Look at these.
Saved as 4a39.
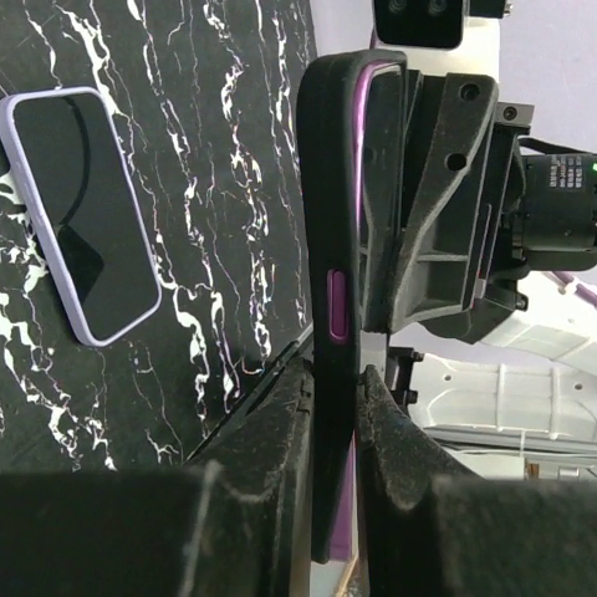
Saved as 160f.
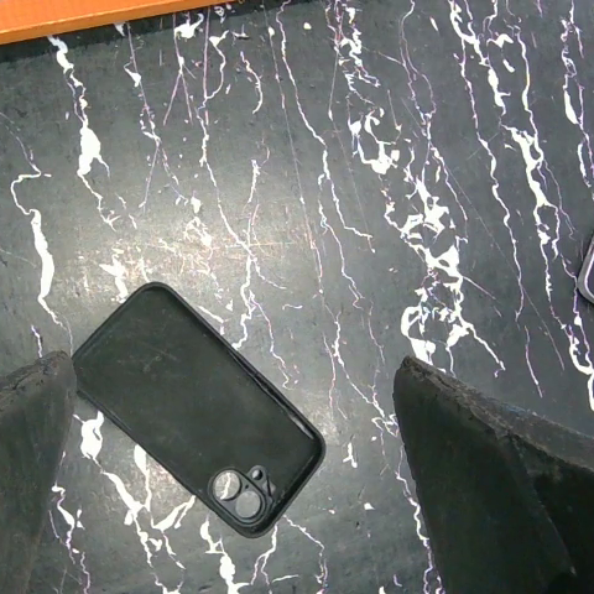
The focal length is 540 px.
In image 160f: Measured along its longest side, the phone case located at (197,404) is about 15 centimetres.
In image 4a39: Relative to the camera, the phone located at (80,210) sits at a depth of 32 centimetres.
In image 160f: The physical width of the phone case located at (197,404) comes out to 8 centimetres.
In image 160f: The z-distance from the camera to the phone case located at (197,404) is 31 centimetres.
